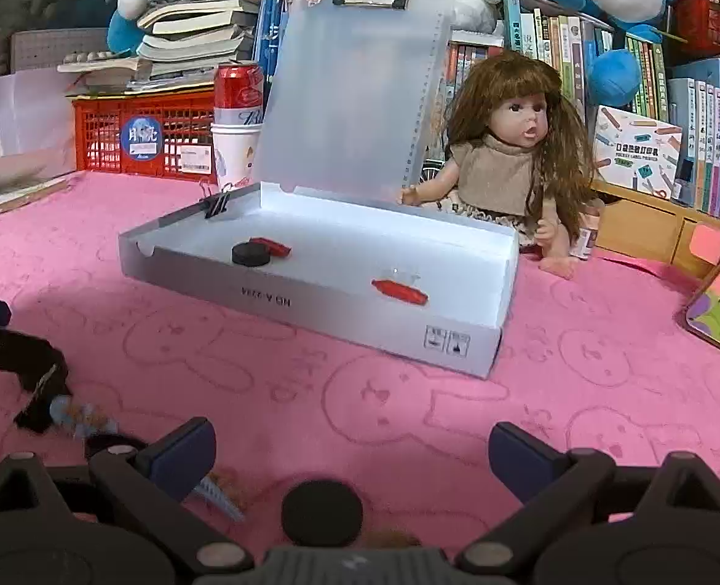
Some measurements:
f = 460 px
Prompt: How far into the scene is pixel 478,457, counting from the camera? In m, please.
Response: 0.211 m

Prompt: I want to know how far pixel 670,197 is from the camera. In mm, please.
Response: 476 mm

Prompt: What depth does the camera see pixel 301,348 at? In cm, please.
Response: 27.9 cm

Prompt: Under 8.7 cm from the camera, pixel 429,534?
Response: no

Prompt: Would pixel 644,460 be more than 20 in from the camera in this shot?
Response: no

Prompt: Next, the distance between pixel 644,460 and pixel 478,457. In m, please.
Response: 0.102 m

